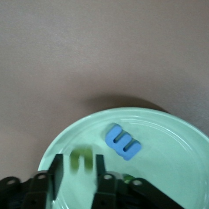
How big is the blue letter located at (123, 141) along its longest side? Around 3.7 cm
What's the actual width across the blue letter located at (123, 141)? Around 2.3 cm
